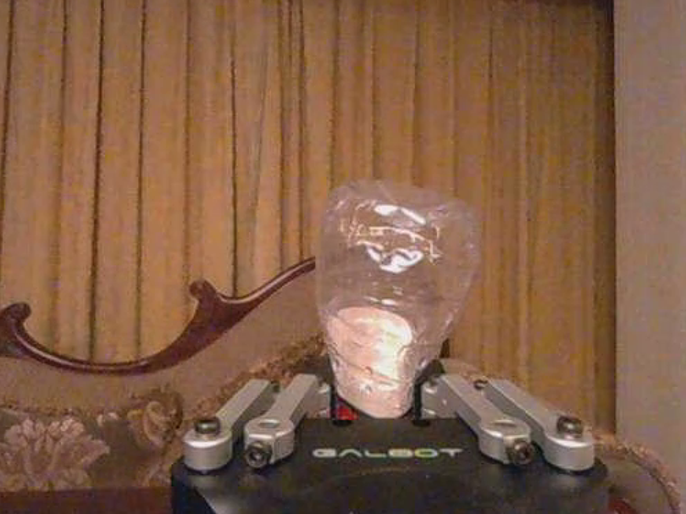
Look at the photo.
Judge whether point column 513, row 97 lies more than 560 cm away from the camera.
Nope
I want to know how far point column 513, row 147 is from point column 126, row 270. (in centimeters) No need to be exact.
~176 cm
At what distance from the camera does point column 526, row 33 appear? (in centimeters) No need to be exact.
~246 cm
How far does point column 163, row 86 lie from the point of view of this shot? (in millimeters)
~2213 mm
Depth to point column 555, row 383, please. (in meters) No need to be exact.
~2.46 m
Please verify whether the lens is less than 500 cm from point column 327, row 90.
Yep
